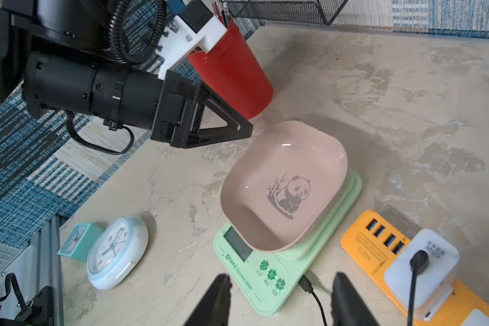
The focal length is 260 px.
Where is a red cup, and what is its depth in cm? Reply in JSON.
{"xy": [230, 70], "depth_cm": 45.4}
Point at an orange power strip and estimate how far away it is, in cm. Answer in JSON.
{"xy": [374, 251], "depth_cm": 25.3}
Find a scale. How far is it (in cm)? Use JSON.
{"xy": [266, 274], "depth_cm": 30.3}
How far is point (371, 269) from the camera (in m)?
0.245
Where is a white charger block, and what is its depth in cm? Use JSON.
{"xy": [435, 280], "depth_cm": 17.6}
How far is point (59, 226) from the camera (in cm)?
62.8
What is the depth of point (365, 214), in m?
0.277
